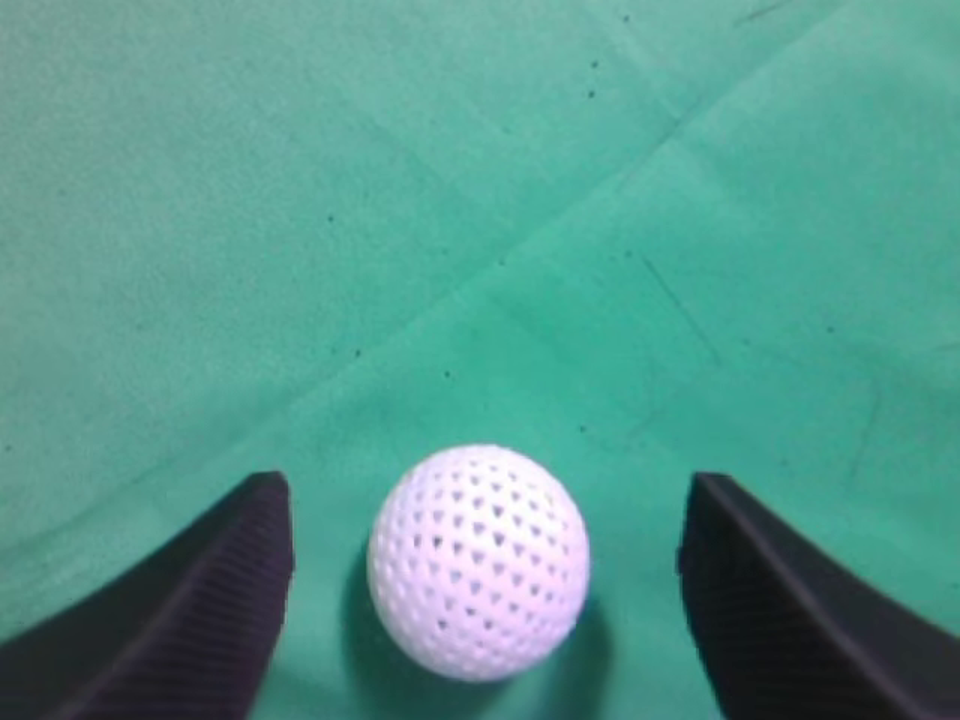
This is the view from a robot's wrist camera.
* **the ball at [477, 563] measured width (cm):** 3.9
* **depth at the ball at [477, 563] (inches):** 4.7
